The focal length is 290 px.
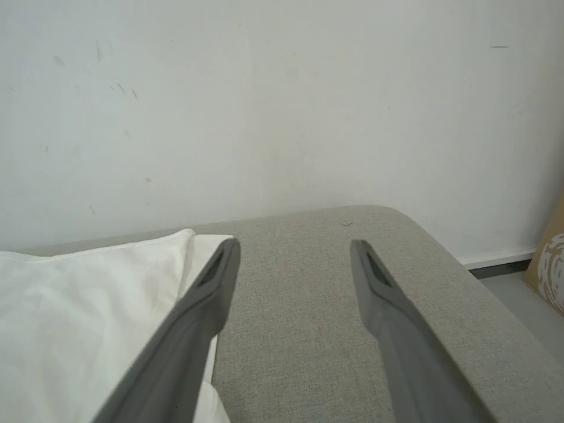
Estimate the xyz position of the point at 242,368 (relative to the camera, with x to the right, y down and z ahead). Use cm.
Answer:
(-3.2, 12.7, 23.5)

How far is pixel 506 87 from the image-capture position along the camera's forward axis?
1.736ft

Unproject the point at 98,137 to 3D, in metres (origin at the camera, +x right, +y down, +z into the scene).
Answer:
(-0.320, -0.130, 0.513)

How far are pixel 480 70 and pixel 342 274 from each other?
0.483 metres

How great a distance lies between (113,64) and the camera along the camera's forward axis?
46.0 cm

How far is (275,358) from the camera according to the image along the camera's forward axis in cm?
24.1

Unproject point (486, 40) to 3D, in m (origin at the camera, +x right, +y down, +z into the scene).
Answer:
(0.365, -0.305, 0.486)

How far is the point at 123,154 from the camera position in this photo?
0.533 meters

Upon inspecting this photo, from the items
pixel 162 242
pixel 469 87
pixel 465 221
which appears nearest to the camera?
pixel 162 242

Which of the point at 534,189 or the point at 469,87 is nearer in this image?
the point at 469,87

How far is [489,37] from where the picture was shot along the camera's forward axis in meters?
0.484

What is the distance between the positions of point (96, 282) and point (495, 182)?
77.6cm

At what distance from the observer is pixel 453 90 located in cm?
52.4

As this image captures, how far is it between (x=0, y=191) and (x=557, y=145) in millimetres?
1151

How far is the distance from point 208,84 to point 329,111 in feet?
0.703

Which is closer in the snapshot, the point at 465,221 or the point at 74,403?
the point at 74,403

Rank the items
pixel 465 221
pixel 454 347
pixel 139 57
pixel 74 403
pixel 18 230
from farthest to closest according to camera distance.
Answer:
pixel 465 221
pixel 18 230
pixel 139 57
pixel 454 347
pixel 74 403

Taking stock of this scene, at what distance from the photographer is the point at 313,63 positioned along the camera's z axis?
48.3 centimetres

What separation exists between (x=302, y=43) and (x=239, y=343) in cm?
44.9

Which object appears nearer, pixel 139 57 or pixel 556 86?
pixel 139 57

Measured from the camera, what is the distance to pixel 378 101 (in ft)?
1.722

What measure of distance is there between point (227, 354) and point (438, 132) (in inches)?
21.90

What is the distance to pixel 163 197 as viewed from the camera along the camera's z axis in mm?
582
